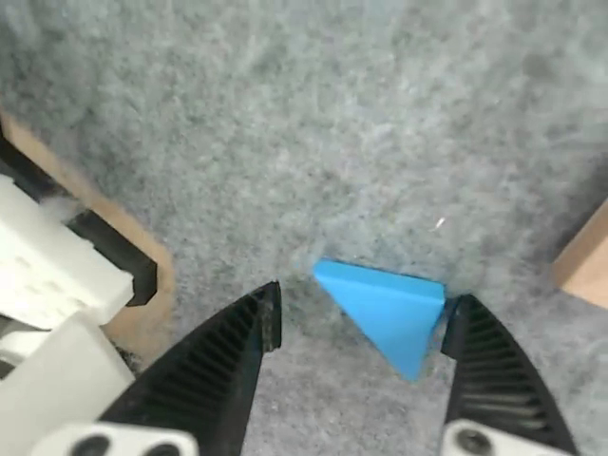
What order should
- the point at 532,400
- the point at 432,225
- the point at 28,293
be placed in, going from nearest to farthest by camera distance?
the point at 532,400
the point at 432,225
the point at 28,293

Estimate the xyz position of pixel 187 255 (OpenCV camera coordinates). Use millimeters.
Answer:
(-33, 10, 127)

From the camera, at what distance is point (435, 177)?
0.10 metres

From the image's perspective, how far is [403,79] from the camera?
9.0 centimetres

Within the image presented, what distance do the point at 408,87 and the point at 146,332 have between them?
11.5cm

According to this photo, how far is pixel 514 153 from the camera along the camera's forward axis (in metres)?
0.09

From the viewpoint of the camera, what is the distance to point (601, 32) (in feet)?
0.26

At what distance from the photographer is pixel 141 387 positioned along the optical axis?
0.278 ft

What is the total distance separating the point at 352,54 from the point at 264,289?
64 mm

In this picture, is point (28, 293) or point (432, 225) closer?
point (432, 225)

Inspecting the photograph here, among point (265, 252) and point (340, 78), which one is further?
point (265, 252)

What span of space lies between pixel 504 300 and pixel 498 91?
54mm

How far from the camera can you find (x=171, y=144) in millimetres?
110

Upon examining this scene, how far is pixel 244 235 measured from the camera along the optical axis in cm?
11.9

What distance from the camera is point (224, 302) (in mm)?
133

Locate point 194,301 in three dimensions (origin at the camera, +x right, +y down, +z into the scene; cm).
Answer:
(-3.3, 2.5, 13.5)

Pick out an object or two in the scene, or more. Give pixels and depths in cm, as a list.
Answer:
- tray [586, 260]: 9.2 cm
- small light-blue triangle [387, 309]: 11.2 cm

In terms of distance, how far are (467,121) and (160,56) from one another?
70mm
